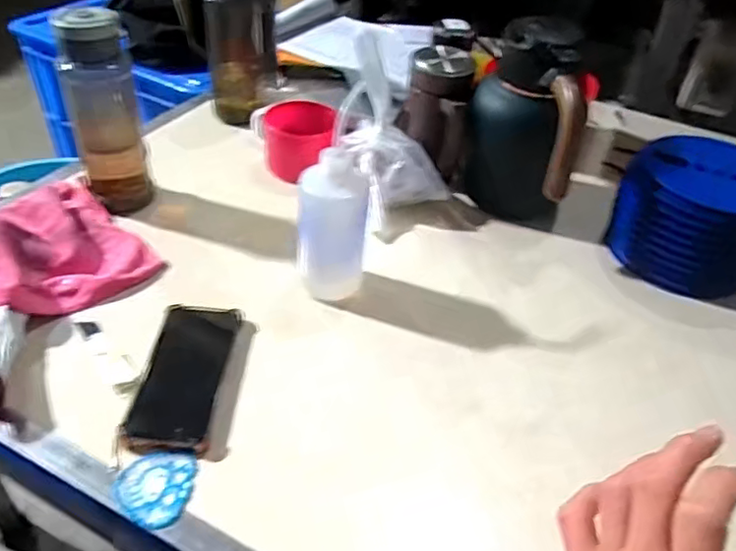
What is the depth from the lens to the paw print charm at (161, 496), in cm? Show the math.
Edge pixels: (112, 491), (193, 491)
Actual span parallel to the image plane ~ 6.4 cm
Span in pixels = 193 - 112 = 81 px
Focal length ~ 600 px
Depth = focal length * actual span / span in pixels = 600 * 6.4 / 81 = 47.4 cm
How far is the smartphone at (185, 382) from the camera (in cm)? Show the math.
Edge pixels: (201, 306), (168, 450)
Actual span parallel to the image plane ~ 13.5 cm
Span in pixels = sqrt((201 - 168)**2 + (450 - 306)**2) = 148 px
Depth = focal length * actual span / span in pixels = 600 * 13.5 / 148 = 54.7 cm
